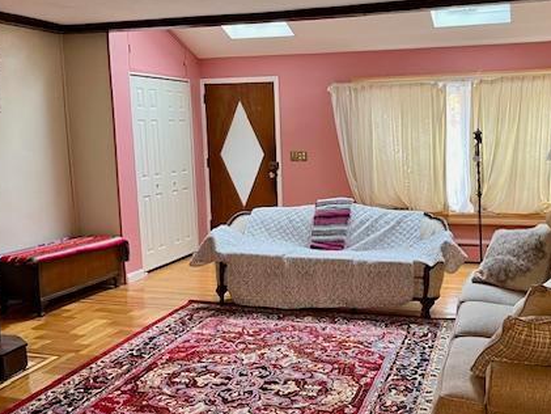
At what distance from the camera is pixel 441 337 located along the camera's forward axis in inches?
176

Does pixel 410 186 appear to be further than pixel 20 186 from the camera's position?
Yes

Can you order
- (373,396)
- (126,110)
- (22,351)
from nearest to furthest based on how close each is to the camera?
(373,396) → (22,351) → (126,110)

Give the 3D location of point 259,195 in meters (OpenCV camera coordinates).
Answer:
(-0.18, -0.13, 7.83)

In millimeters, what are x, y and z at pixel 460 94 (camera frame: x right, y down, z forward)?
(1901, -1152, 6798)

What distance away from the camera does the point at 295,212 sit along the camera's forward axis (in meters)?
5.93

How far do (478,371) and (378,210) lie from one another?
328 centimetres

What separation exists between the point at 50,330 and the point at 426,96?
4.22 metres

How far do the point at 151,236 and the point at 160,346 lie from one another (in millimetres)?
2544

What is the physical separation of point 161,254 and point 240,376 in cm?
342

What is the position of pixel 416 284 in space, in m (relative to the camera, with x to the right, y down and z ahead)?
(1.05, 0.58, 4.91)

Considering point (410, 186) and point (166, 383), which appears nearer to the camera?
point (166, 383)

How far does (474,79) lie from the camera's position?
6.68 metres

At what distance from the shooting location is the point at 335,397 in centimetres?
355

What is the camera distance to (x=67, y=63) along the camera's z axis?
635 cm

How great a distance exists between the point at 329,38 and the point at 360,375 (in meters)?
4.15

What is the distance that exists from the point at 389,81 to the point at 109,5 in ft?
9.88

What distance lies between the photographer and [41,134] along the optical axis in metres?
6.06

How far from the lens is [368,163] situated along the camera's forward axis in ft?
23.4

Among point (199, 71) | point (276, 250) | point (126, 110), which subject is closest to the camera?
point (276, 250)

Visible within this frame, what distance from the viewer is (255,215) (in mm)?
5962

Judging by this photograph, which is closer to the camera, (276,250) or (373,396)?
(373,396)

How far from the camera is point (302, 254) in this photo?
5208 mm
